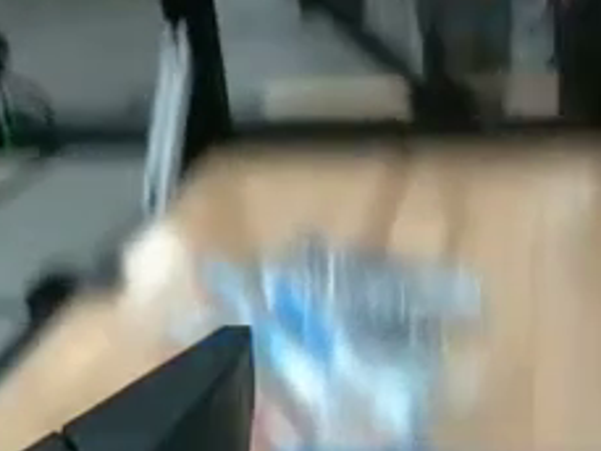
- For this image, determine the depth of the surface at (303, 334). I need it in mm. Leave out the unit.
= 437
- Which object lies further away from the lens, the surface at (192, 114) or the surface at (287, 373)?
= surface at (192, 114)
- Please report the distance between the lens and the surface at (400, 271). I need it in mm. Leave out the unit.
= 509
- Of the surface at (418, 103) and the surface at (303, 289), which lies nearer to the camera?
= surface at (303, 289)
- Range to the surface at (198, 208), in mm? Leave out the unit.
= 649
